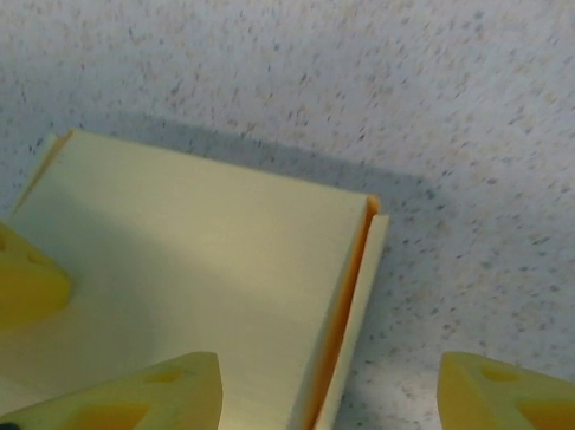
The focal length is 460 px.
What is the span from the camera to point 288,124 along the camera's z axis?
0.789 ft

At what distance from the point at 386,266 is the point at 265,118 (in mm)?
101

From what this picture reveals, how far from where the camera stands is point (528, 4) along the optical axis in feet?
0.753

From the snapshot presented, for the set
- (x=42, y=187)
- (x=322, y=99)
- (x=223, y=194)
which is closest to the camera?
(x=223, y=194)

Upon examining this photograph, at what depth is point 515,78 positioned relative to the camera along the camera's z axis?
0.218 metres

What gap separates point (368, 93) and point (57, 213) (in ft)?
0.507

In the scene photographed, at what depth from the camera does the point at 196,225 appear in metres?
0.181

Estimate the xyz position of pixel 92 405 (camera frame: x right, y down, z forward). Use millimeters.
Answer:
(-30, 30, 75)

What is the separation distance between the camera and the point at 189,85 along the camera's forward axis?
0.871 ft

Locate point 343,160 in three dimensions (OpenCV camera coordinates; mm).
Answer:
(28, -27, 226)

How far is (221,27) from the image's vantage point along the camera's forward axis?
0.274m

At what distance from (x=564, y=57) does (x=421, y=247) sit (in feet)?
0.396

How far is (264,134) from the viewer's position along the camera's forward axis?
9.54 inches

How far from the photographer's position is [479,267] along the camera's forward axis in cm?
19.3

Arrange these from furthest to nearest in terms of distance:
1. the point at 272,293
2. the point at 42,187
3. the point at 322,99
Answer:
the point at 322,99 → the point at 42,187 → the point at 272,293

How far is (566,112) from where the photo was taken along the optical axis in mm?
206

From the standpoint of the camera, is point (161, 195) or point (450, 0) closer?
point (161, 195)

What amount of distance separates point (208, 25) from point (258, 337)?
20.0cm

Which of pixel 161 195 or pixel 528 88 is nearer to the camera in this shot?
pixel 161 195

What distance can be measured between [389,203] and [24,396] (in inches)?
6.31

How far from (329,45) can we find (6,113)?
0.659 ft

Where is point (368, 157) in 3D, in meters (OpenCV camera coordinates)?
(0.040, -0.028, 0.223)

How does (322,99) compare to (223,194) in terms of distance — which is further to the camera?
(322,99)
